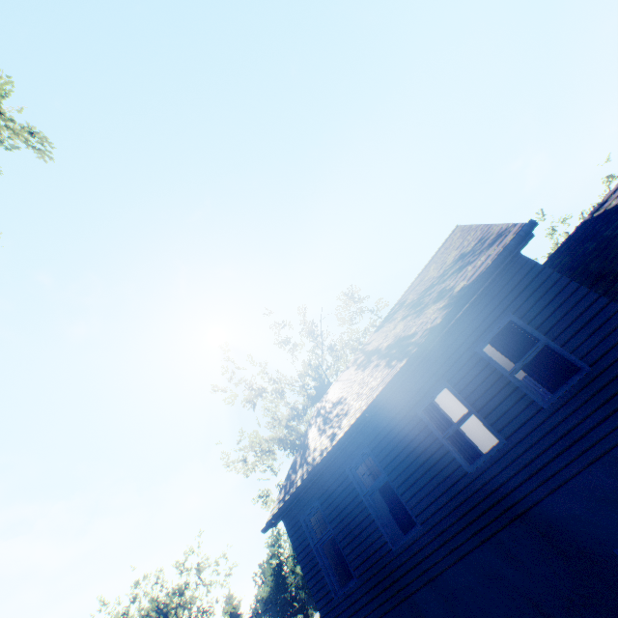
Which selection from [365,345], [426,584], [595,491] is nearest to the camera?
[595,491]

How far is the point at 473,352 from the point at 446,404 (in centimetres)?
540

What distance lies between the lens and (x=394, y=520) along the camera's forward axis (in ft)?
25.5

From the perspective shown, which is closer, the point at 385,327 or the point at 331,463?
the point at 331,463

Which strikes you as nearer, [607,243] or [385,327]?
[607,243]

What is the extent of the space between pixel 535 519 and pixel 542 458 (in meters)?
1.09

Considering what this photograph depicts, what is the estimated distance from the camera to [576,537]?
202 inches

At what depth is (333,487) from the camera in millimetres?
8773

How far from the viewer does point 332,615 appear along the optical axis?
812 cm

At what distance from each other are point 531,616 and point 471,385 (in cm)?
393

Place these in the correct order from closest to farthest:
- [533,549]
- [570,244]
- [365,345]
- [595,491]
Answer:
[595,491]
[533,549]
[570,244]
[365,345]

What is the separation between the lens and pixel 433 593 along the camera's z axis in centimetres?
652

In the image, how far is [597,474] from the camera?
510 cm

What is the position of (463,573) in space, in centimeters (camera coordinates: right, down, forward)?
(309, 530, 620)

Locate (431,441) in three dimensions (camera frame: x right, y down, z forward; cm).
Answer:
(280, 304, 707)

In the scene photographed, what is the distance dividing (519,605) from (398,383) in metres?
4.35

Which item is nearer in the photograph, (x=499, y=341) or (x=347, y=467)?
(x=499, y=341)

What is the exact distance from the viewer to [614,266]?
7.34 m

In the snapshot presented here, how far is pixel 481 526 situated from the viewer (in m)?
6.12

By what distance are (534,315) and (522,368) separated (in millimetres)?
1187

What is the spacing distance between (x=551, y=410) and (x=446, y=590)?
4303 mm

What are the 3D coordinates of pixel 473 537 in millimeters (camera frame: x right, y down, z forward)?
(3291, 4564, 6176)

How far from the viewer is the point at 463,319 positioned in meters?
7.02
